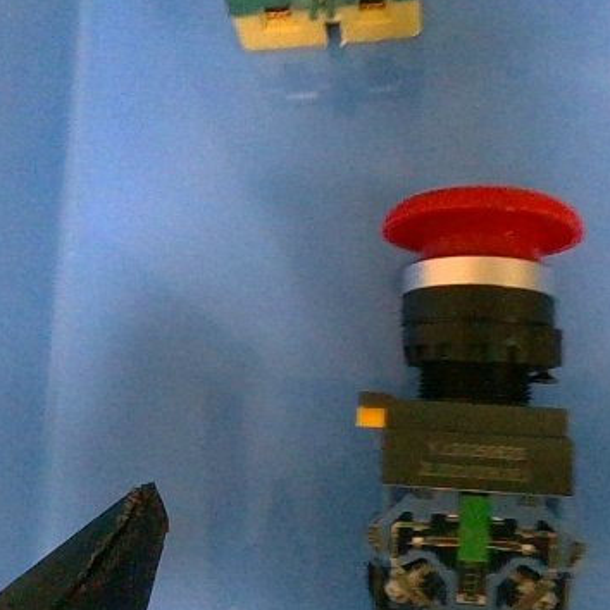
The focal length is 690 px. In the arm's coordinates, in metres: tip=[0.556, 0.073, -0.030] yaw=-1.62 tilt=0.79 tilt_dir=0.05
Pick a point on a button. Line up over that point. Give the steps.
Button: at (476, 426)
Going straight down, the gripper lands at: (427, 498)
Error right in the picture ≈ 0.007 m
Error up in the picture ≈ 0.012 m
Picture right, in the arm's axes = (cos(yaw), sin(yaw)) = (cos(-1.62), sin(-1.62)) = (-0.049, -0.999)
Picture up, in the arm's axes = (-sin(yaw), cos(yaw)) = (0.999, -0.049)
Move = error right * picture right + error up * picture up = 0.007 * (-0.049, -0.999) + 0.012 * (0.999, -0.049) = (0.012, -0.008) m
Target = tip + move = (0.556, 0.073) + (0.012, -0.008) = (0.568, 0.065) m
Length of the move = sqrt(0.012^2 + (-0.008)^2) = 0.014 m
Lined up before the move (within 0.02 m)? 0.014 < 0.02, so yes
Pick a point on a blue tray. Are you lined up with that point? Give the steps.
Blue tray: at (26, 359)
Going straight down, the gripper lands at: (427, 498)
Error right in the picture ≈ -0.087 m
Error up in the picture ≈ 0.029 m
Picture right, in the arm's axes = (cos(yaw), sin(yaw)) = (cos(-1.62), sin(-1.62)) = (-0.049, -0.999)
Picture up, in the arm's axes = (-sin(yaw), cos(yaw)) = (0.999, -0.049)
Move = error right * picture right + error up * picture up = -0.087 * (-0.049, -0.999) + 0.029 * (0.999, -0.049) = (0.033, 0.085) m
Target = tip + move = (0.556, 0.073) + (0.033, 0.085) = (0.589, 0.158) m
Length of the move = sqrt(0.033^2 + 0.085^2) = 0.091 m
Lined up (within 0.02 m)? 0.091 >= 0.02, so no
